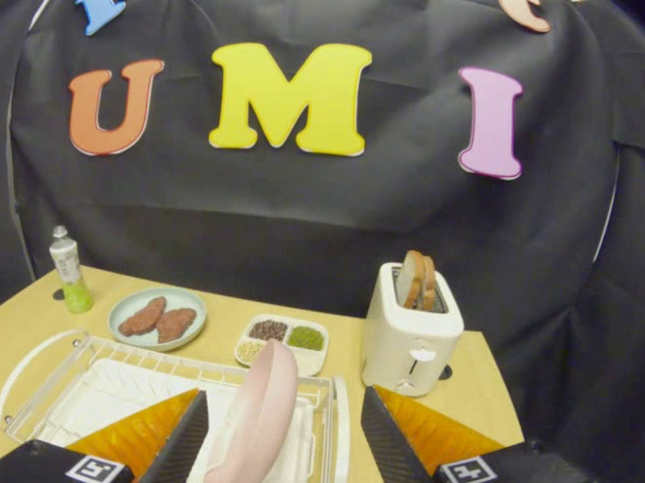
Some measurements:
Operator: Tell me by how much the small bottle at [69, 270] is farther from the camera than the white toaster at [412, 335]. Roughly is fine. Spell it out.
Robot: Ten centimetres.
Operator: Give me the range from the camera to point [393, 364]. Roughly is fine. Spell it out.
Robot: Forty-one centimetres.
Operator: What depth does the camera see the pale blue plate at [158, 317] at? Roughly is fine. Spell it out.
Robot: Fifty-five centimetres.
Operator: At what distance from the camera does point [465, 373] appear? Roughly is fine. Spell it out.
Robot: Fifty-one centimetres.
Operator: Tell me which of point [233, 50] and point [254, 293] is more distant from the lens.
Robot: Point [254, 293].
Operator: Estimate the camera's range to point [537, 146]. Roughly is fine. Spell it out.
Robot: Sixty centimetres.
